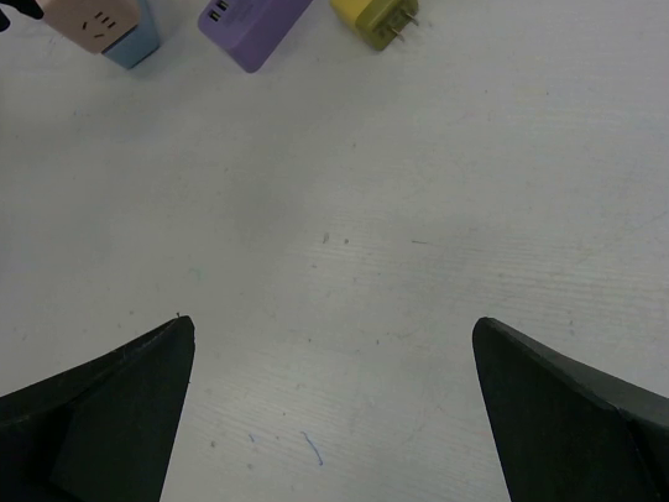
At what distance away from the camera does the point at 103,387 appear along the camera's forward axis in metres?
0.093

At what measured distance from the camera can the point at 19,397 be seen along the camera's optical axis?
86 millimetres

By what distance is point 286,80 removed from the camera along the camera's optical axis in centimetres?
36.1

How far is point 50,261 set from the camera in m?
0.422

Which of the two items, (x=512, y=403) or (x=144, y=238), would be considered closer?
(x=512, y=403)

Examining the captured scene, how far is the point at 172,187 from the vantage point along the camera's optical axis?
384 millimetres

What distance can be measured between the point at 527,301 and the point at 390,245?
0.286 ft

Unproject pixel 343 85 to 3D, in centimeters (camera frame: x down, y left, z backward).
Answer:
(-11.4, -0.6, -34.1)

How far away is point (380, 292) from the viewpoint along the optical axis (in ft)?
0.988

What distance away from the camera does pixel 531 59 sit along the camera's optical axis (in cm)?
29.3

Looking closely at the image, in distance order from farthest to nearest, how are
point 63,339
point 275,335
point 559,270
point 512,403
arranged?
point 63,339, point 275,335, point 559,270, point 512,403

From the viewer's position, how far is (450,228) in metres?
0.292

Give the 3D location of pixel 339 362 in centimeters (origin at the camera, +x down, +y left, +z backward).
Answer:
(7.0, -0.3, -30.2)

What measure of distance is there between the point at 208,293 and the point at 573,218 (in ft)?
0.798

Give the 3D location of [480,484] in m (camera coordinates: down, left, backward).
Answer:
(0.127, -0.080, -0.258)

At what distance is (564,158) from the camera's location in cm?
27.5

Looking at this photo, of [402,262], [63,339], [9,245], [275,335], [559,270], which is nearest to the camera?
[559,270]

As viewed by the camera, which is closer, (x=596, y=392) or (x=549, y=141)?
(x=596, y=392)

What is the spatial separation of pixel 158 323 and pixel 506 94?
0.287 meters

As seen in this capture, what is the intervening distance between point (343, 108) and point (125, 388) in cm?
27.2

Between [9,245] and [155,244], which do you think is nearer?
[155,244]

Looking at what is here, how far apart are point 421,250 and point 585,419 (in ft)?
0.719

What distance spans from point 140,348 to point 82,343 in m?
0.321
